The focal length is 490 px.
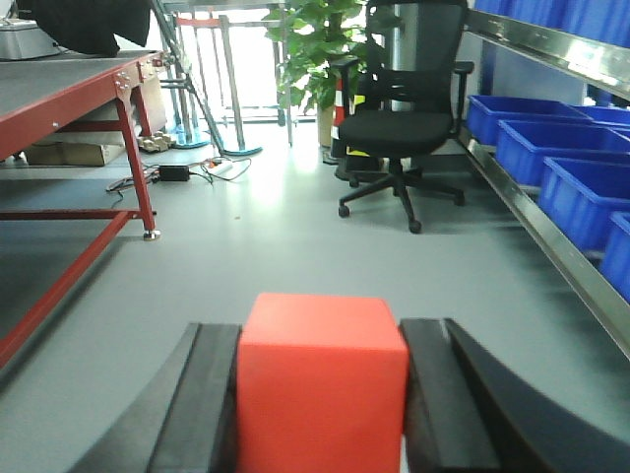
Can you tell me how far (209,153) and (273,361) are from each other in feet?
11.013

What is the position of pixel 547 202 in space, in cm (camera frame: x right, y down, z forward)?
(75.6, -5.1, 159.8)

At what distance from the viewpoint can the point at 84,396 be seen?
142.3cm

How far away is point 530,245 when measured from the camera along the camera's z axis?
2078mm

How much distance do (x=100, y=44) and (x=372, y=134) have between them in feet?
4.166

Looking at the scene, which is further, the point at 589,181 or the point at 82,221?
the point at 82,221

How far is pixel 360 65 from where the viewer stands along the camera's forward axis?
2.858 m

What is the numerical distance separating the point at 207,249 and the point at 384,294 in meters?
0.827

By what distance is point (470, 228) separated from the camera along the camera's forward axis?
223.9 cm

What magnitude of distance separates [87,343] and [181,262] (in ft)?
1.746

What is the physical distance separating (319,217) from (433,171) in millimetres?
845

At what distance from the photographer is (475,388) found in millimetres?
84

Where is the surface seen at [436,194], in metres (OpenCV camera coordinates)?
(0.642, -0.125, 2.587)

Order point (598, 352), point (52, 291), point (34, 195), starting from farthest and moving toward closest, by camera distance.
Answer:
1. point (34, 195)
2. point (52, 291)
3. point (598, 352)

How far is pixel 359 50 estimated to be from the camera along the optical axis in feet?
9.341

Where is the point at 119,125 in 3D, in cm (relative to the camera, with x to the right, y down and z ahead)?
(-81.5, -38.6, 204.2)

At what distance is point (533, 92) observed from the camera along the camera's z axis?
2621mm

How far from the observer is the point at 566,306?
1702 millimetres

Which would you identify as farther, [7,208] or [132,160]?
[7,208]

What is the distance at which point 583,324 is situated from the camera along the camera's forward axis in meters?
1.621

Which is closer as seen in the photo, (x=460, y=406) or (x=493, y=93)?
(x=460, y=406)

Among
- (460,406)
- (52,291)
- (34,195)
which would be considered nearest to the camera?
(460,406)

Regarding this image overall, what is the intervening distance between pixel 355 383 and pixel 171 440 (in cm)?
3.3
